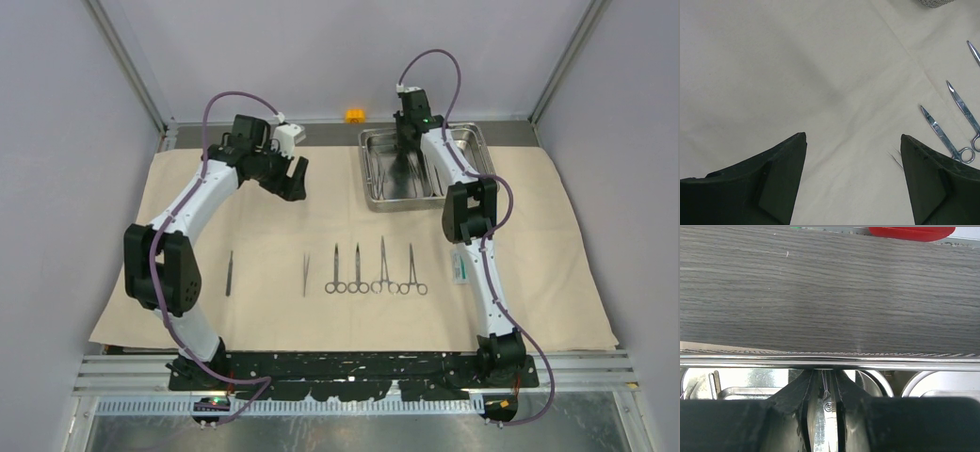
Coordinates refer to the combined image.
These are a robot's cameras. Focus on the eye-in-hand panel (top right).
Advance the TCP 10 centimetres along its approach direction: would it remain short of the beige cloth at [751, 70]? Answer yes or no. Yes.
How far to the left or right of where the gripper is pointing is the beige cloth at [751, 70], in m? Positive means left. +0.131
